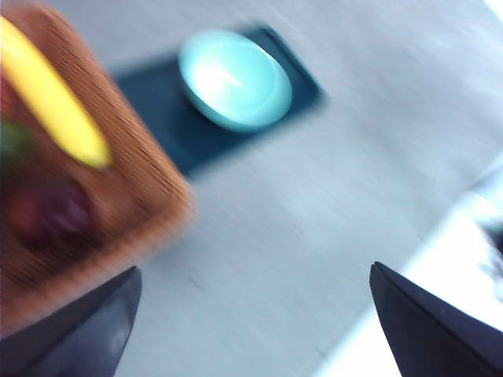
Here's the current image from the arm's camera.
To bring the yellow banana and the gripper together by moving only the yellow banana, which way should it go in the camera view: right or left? Right
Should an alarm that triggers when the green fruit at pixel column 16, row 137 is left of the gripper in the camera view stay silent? No
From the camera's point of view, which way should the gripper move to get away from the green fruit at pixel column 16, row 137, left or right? Right
